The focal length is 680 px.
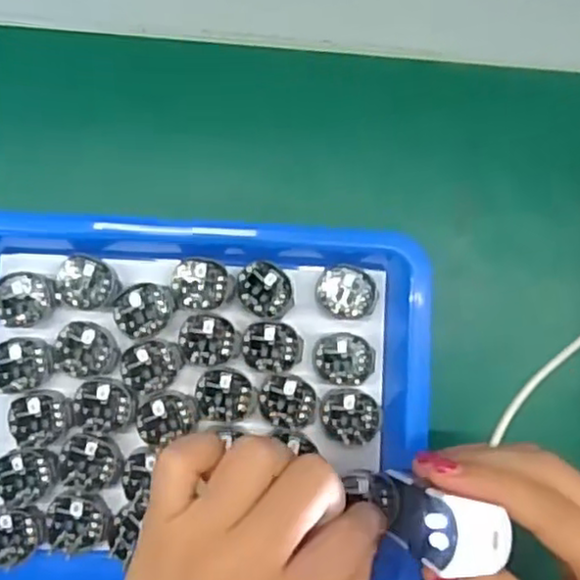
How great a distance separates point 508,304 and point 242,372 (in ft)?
0.461

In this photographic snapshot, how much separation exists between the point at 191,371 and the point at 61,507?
86 mm

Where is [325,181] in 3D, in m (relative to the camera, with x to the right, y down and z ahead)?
(0.018, -0.055, 0.345)

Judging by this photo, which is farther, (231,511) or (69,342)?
(69,342)

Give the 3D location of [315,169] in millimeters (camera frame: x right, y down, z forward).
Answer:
(13, -61, 346)

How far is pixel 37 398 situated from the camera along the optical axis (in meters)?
0.311

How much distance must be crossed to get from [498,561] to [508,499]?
23mm

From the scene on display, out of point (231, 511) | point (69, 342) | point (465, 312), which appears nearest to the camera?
point (231, 511)

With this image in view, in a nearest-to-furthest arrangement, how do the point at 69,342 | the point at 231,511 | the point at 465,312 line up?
the point at 231,511 → the point at 69,342 → the point at 465,312

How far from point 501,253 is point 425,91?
9.1 cm

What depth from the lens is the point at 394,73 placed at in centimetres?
34.1

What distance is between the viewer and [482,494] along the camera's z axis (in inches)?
9.64

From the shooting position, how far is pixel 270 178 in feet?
1.136

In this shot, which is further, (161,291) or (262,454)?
(161,291)

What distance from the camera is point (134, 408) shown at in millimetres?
316

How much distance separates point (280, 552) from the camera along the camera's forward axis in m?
0.230

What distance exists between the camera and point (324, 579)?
24.2 centimetres

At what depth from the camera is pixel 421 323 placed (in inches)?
12.48

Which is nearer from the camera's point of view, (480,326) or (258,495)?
(258,495)

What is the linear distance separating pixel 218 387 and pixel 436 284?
12.0 cm

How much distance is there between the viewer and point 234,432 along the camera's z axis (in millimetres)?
320

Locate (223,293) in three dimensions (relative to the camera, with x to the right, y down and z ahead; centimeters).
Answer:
(-3.1, 0.2, 32.0)
